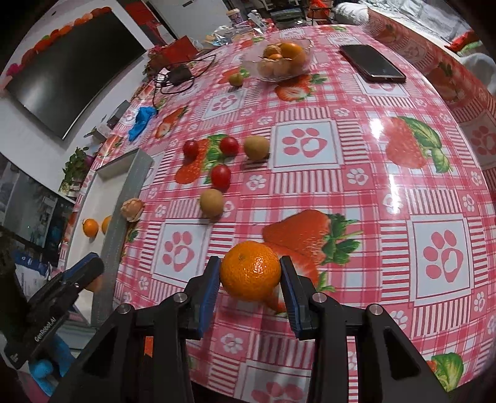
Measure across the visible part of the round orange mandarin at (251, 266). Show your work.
True span ≈ 3.4 cm
Opposite edges: (247, 301), (254, 241)
Span in the image = √((254 − 247)² + (301 − 241)²) = 60 px
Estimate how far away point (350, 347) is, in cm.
9.7
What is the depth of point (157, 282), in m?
0.181
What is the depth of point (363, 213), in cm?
13.4
